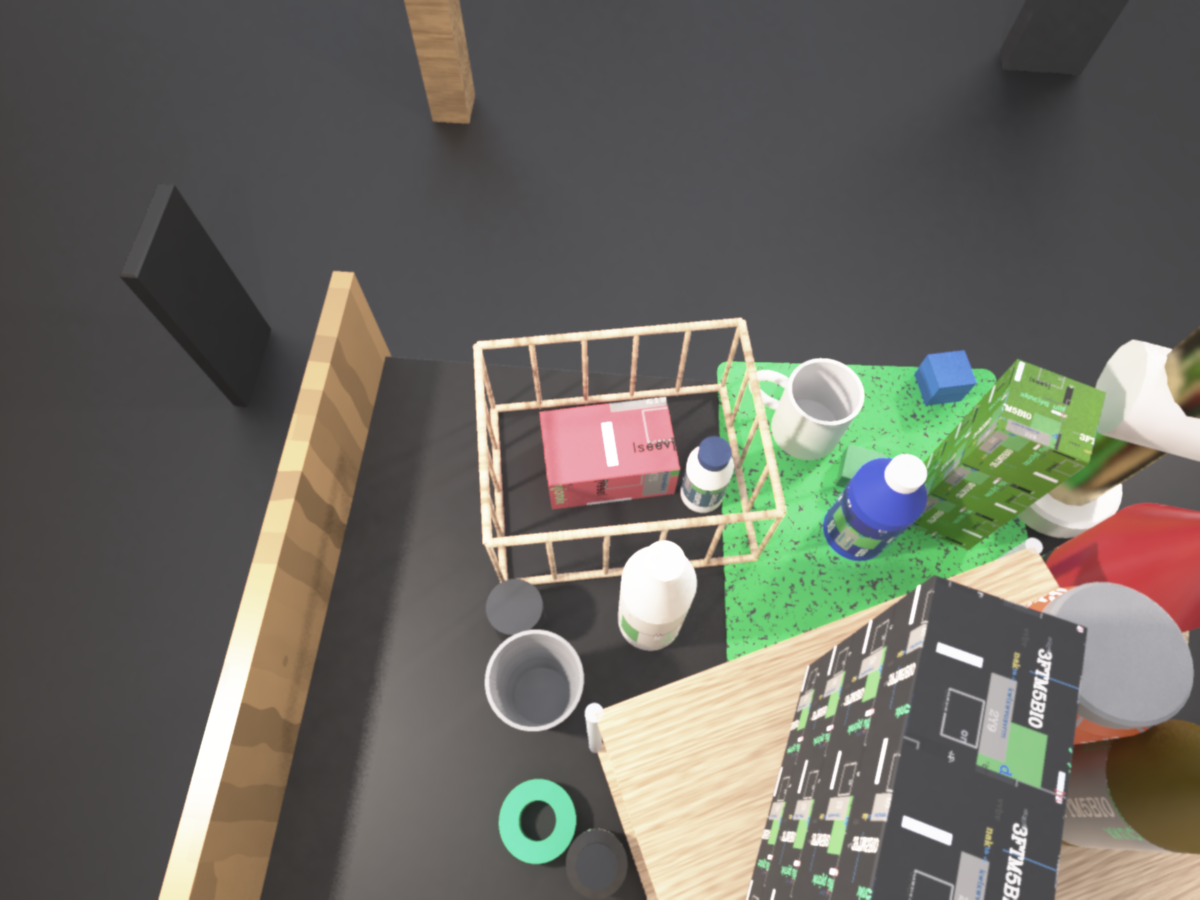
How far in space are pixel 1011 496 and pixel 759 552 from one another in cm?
22.1

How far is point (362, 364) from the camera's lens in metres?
0.810

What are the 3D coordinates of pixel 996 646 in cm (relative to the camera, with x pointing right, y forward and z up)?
(14.6, 29.4, -7.2)

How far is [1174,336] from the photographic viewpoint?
1992mm

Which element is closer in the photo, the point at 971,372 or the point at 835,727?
the point at 835,727

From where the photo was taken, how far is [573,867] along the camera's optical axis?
1.935 feet

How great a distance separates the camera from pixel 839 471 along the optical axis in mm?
816

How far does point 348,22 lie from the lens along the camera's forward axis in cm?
246.3

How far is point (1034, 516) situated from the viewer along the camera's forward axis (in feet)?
2.553

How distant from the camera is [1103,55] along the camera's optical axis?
2.408 metres

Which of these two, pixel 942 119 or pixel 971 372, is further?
pixel 942 119

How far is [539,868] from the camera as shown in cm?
67.3

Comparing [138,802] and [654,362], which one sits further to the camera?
[654,362]

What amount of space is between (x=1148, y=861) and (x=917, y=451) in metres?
0.448

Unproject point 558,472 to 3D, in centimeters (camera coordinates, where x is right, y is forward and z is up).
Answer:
(-3.9, 75.3, -2.1)

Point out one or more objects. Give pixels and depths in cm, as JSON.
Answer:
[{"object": "box", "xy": [1008, 453], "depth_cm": 62.7}, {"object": "bottle", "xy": [876, 507], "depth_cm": 68.5}]

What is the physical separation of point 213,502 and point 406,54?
1469 mm

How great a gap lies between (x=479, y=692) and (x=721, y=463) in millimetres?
304
